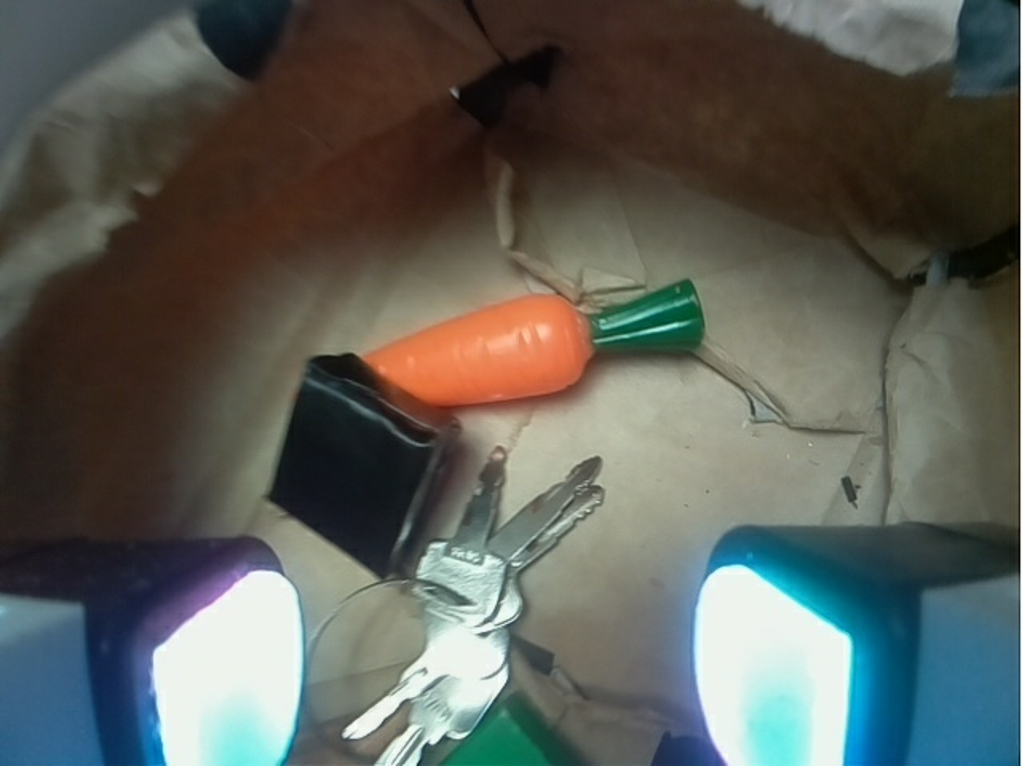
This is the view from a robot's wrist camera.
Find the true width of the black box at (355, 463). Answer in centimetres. 5.0 centimetres
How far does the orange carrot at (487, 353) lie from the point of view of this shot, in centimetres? 15.1 centimetres
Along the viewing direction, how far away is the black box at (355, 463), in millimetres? 144 millimetres
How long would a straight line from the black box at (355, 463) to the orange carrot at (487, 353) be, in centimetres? 4.8 centimetres
